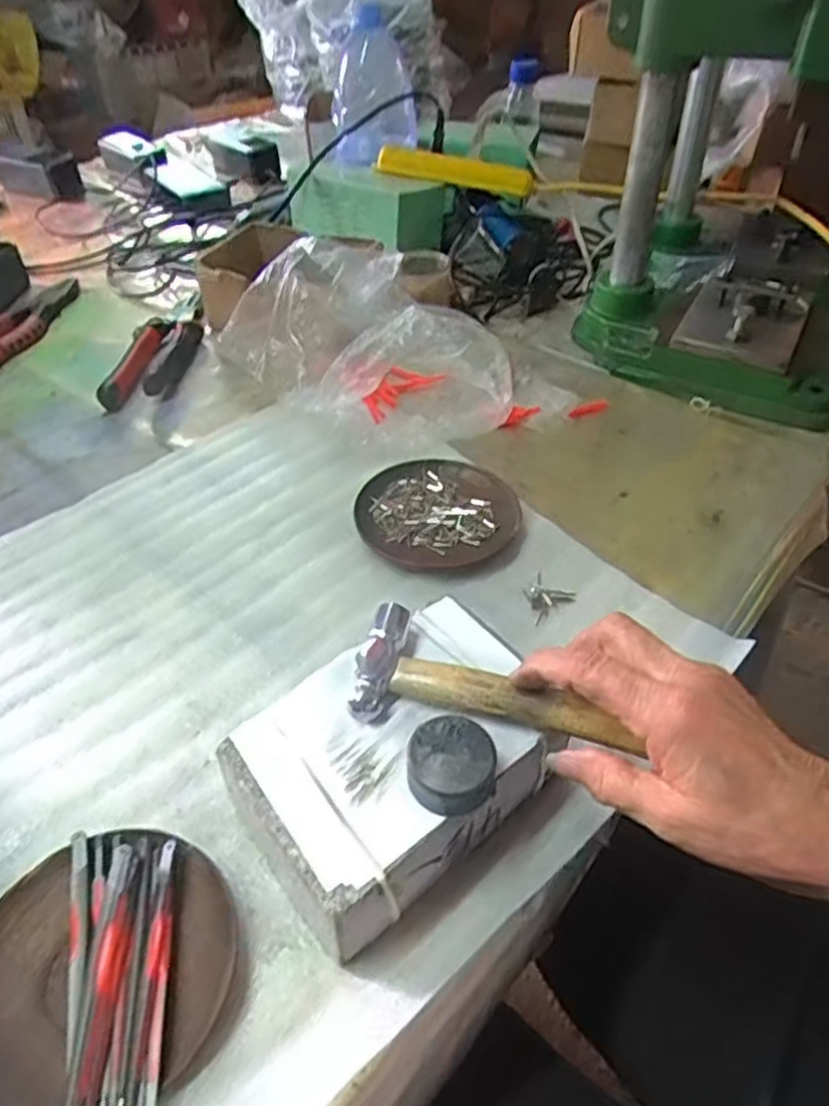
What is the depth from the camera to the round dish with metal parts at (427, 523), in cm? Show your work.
Edge pixels: (352, 516), (522, 516)
True size across the view ≈ 12.2 cm
Size in pixels = 522 - 352 = 170 px
Focal length ≈ 730 px
Distance from the camera = focal length · true size / size in pixels = 730 · 12.2 / 170 = 52.4 cm
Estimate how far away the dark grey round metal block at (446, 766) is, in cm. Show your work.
Edge pixels: (449, 714), (449, 818)
True size across the view ≈ 4.5 cm
Size in pixels = 818 - 714 = 104 px
Distance from the camera = focal length · true size / size in pixels = 730 · 4.5 / 104 = 31.6 cm
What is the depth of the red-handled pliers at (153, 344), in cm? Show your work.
Edge pixels: (96, 398), (201, 302)
True size across the view ≈ 14.1 cm
Size in pixels = √((201 - 96)² + (398 - 302)²) = 142 px
Distance from the camera = focal length · true size / size in pixels = 730 · 14.1 / 142 = 72.5 cm
